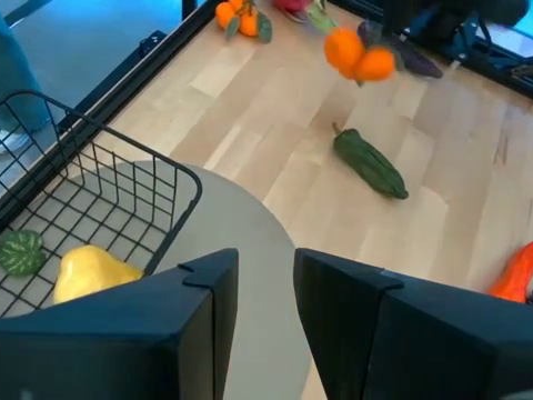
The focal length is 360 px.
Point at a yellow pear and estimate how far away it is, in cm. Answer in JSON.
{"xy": [92, 271], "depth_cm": 34.2}
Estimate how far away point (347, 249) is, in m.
0.47
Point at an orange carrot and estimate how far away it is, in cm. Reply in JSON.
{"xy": [510, 288], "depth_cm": 44.5}
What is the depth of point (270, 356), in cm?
40.0
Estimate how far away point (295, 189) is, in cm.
50.1
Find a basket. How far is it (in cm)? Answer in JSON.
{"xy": [97, 192], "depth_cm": 45.4}
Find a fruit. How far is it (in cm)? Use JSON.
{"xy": [356, 151], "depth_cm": 51.5}
